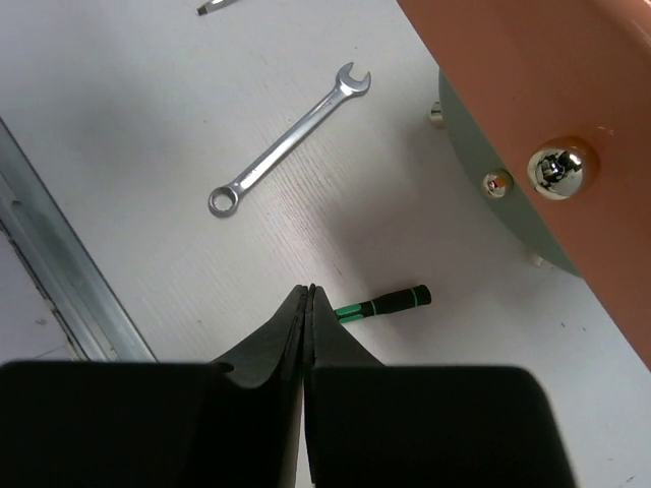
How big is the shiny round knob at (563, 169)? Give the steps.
Physical span ~ 2.0 cm
Edge pixels: (545, 144), (579, 190)
Span in the image = sqrt((579 - 545)**2 + (190 - 144)**2) = 57 px
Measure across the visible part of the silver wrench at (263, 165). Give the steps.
Physical span ~ 17.5 cm
Edge pixels: (213, 214), (354, 79)
Span in the image = sqrt((354 - 213)**2 + (214 - 79)**2) = 195 px
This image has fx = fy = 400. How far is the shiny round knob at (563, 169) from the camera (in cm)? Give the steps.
Distance = focal length * physical span / span in the image = 400 * 2.0 / 57 = 14.0 cm
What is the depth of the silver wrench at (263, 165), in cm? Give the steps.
Distance = focal length * physical span / span in the image = 400 * 17.5 / 195 = 35.9 cm
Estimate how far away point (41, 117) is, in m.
0.319
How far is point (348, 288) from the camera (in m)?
0.333
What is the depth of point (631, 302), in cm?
16.3
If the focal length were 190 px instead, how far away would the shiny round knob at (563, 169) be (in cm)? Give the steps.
Distance = focal length * physical span / span in the image = 190 * 2.0 / 57 = 6.7 cm
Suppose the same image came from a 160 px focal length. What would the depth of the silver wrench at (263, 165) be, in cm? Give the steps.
Distance = focal length * physical span / span in the image = 160 * 17.5 / 195 = 14.4 cm
